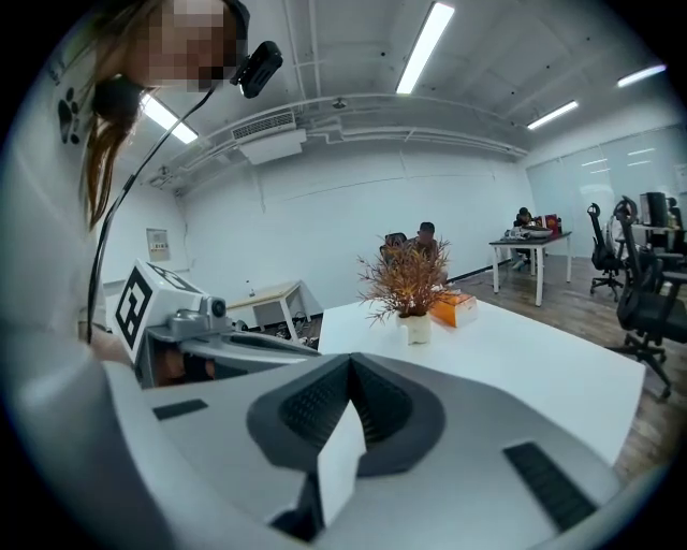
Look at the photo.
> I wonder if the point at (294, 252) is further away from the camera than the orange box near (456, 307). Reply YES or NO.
YES
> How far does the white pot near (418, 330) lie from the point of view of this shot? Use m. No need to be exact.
0.37m
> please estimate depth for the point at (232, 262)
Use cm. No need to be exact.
251cm
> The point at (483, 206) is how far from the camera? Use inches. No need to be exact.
111in
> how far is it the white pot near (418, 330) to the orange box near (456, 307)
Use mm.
135mm
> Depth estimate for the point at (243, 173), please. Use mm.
2329mm
